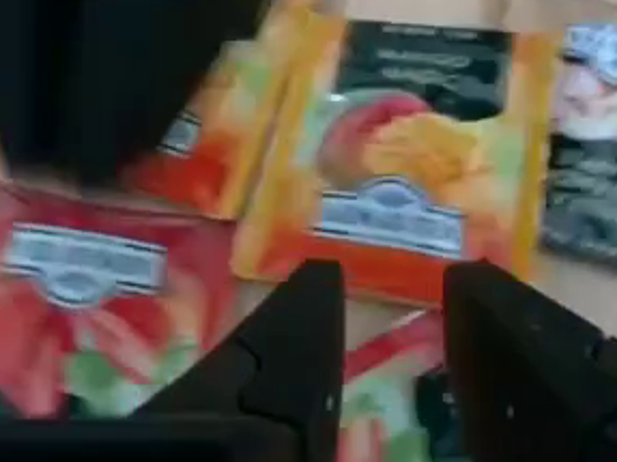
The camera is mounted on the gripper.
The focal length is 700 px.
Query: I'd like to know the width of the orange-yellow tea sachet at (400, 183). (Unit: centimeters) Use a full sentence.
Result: The orange-yellow tea sachet at (400, 183) is roughly 6.4 cm across.
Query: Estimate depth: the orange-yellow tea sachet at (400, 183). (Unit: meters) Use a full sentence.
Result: The orange-yellow tea sachet at (400, 183) sits 0.162 m from the camera.
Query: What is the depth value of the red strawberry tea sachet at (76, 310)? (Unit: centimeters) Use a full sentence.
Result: The range from the camera to the red strawberry tea sachet at (76, 310) is 14.1 cm.
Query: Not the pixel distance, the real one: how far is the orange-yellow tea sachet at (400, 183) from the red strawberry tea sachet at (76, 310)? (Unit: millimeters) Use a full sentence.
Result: The direct distance between the orange-yellow tea sachet at (400, 183) and the red strawberry tea sachet at (76, 310) works out to 75 mm.
